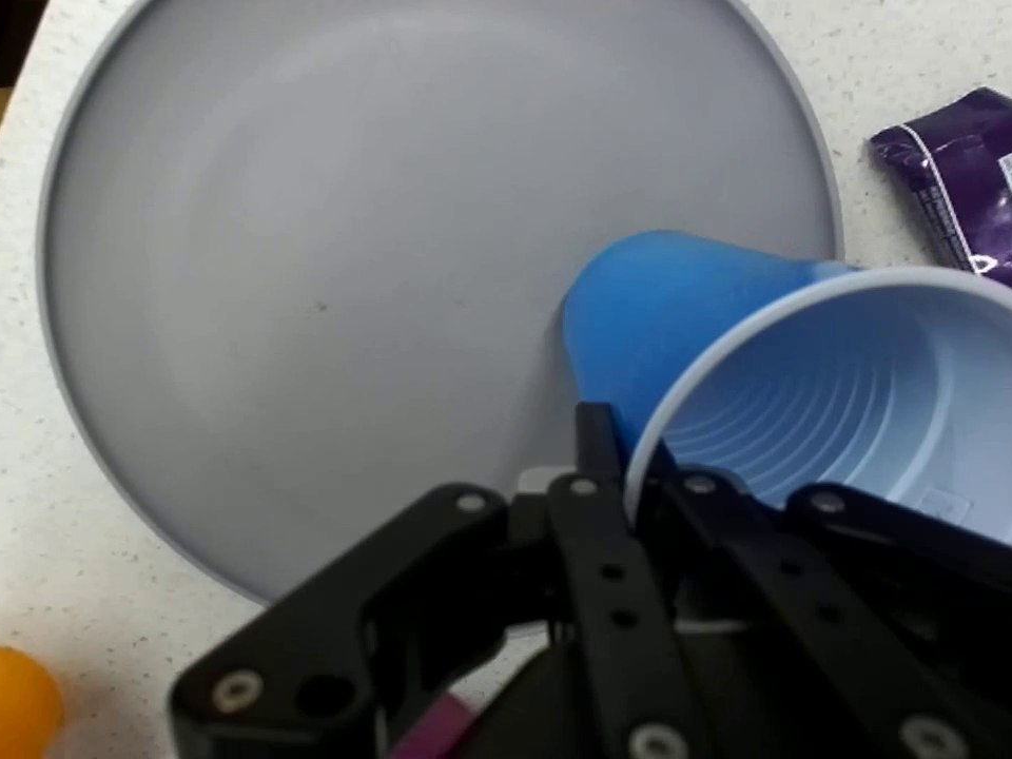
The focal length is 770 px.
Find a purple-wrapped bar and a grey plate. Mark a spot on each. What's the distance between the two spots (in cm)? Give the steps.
Purple-wrapped bar: at (962, 154), depth: about 24.0 cm
Grey plate: at (349, 175), depth: about 25.0 cm
Offset across the image: about 19.3 cm
Depth offset = 25.0 - 24.0 = 1.0 cm
Distance = sqrt(offset across the image^2 + depth offset^2) = sqrt(19.3^2 + 1.0^2) = 19.3 cm
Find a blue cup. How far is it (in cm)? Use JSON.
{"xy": [883, 381], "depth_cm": 18.5}
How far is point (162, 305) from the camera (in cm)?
26.1
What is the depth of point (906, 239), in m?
0.269
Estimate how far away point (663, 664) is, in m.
0.080
